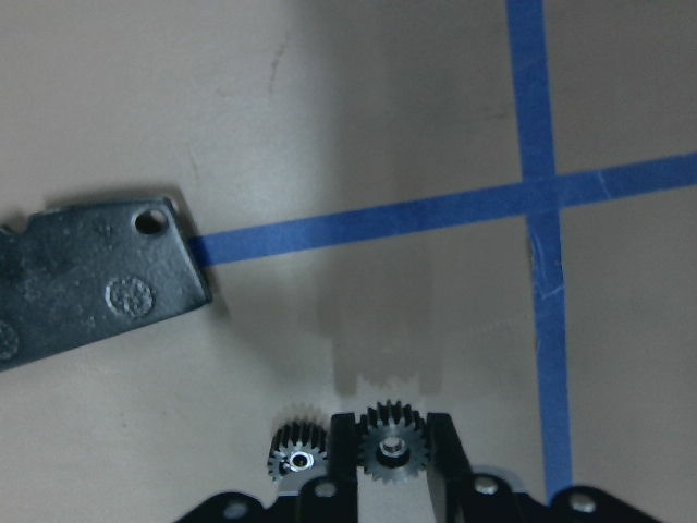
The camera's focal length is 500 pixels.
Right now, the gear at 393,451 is 0.8 cm from the gripper tips.
